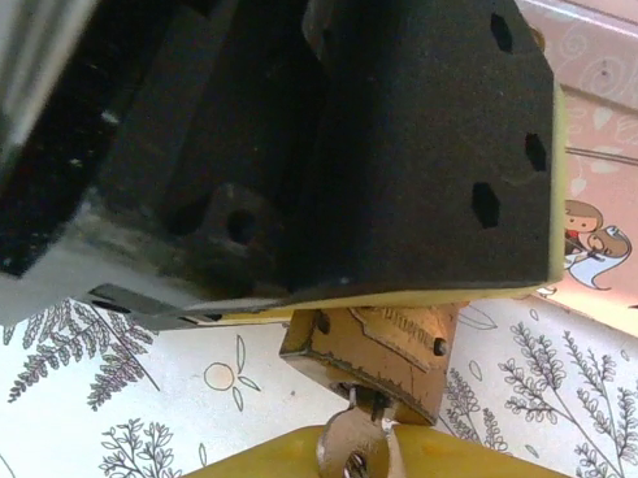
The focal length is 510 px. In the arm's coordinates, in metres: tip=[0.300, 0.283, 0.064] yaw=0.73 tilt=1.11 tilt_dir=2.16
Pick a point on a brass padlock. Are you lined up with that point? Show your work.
Brass padlock: pixel (385, 348)
Spot straight below the gripper: (362, 450)
Gap right in the image ~ -0.004 m
Gap up in the image ~ 0.008 m
Image right, in the arm's axes = (cos(yaw), sin(yaw)) = (cos(0.73), sin(0.73)) = (0.745, 0.667)
Image up, in the arm's axes = (-sin(yaw), cos(yaw)) = (-0.667, 0.745)
Move = gap right * image right + gap up * image up = -0.004 * (0.745, 0.667) + 0.008 * (-0.667, 0.745) = (-0.008, 0.003) m
Target = tip + move = (0.300, 0.283) + (-0.008, 0.003) = (0.292, 0.286) m
Distance to move = sqrt((-0.008)**2 + 0.003**2) = 0.009 m
Lined up (within 0.02 m)? 0.009 < 0.02, so yes
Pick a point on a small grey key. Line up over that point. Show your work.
Small grey key: pixel (355, 446)
Spot straight below the gripper: (362, 450)
Gap right in the image ~ -0.005 m
Gap up in the image ~ -0.003 m
Image right, in the arm's axes = (cos(yaw), sin(yaw)) = (cos(0.73), sin(0.73)) = (0.745, 0.667)
Image up, in the arm's axes = (-sin(yaw), cos(yaw)) = (-0.667, 0.745)
Move = gap right * image right + gap up * image up = -0.005 * (0.745, 0.667) + (-0.003) * (-0.667, 0.745) = (-0.002, -0.006) m
Target = tip + move = (0.300, 0.283) + (-0.002, -0.006) = (0.298, 0.277) m
Distance to move = sqrt((-0.002)**2 + (-0.006)**2) = 0.006 m
Lined up to begin with (within 0.02 m)? 0.006 < 0.02, so yes
